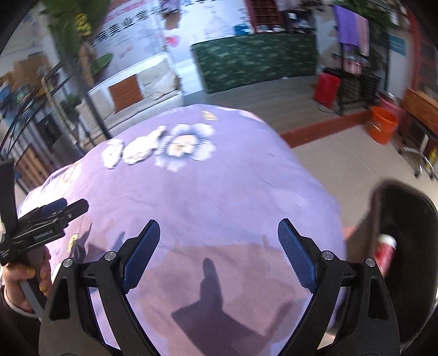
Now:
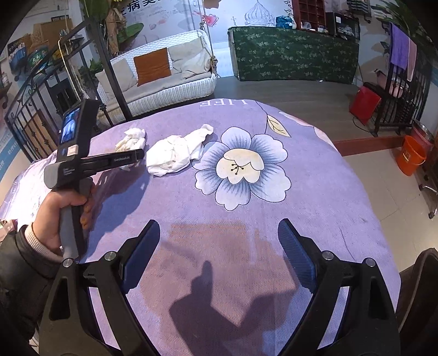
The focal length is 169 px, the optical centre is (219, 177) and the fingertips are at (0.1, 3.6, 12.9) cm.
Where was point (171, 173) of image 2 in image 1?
[140, 161]
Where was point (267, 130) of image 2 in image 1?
[200, 120]
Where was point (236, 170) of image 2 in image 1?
[179, 148]
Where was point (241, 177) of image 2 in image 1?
[183, 151]
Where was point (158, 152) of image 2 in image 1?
[130, 149]
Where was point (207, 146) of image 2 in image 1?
[162, 139]
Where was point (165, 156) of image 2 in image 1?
[135, 150]
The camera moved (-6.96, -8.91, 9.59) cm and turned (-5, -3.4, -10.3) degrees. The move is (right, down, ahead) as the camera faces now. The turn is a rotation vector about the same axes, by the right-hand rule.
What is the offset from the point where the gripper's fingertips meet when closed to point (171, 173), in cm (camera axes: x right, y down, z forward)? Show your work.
Match in image 1: (140, 161)
Lens distortion: too large to triangulate
Depth by eye ~ 25.2 cm
Right of the camera ~ -7.5 cm
Down from the camera ~ -0.6 cm
From the fingertips = (right, down, depth) - fingertips = (-7.5, -0.6, 25.2) - (0.1, 3.6, 12.9) = (-7.6, -4.2, 12.3) cm
Is that point where the fingertips would close? no
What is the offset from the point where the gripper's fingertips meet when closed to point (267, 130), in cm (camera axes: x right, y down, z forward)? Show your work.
Match in image 1: (200, 120)
Lens distortion: too large to triangulate
Depth by eye ~ 26.3 cm
Right of the camera ~ 7.8 cm
Down from the camera ~ -7.8 cm
From the fingertips = (right, down, depth) - fingertips = (7.8, -7.8, 26.3) - (0.1, 3.6, 12.9) = (7.7, -11.4, 13.4) cm
Is that point where the fingertips would close? no
